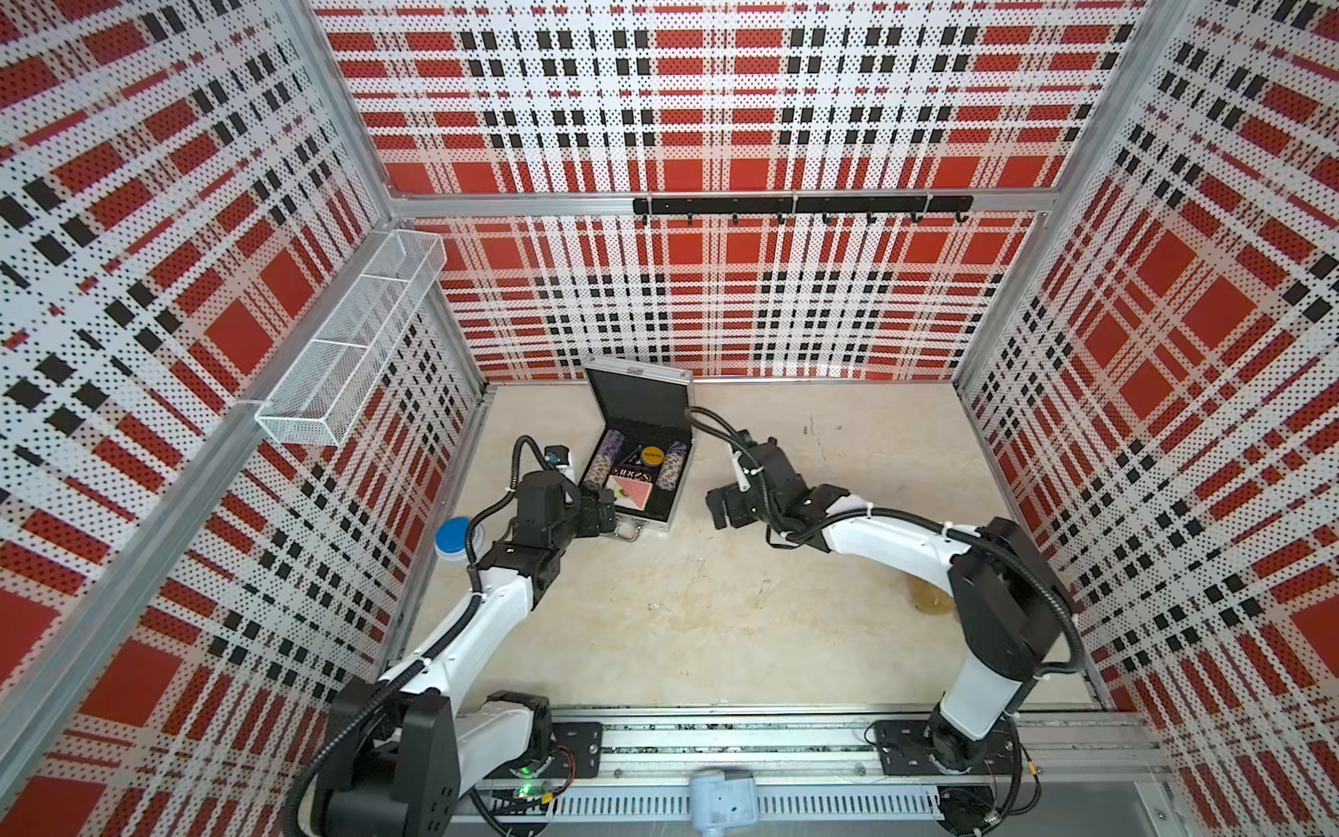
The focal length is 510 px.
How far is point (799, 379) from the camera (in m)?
1.28
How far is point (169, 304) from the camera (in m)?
0.55
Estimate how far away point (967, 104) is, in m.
0.81
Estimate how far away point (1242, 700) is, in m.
0.63
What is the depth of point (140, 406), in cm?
51.9
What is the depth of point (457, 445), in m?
1.18
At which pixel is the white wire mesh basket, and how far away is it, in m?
(320, 400), 0.693 m
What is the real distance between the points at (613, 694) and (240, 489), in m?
0.58
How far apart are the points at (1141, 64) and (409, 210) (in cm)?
117.9
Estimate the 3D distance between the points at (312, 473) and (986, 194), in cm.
118.8
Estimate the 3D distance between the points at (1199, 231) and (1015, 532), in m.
0.55
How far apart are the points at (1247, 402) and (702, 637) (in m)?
0.80
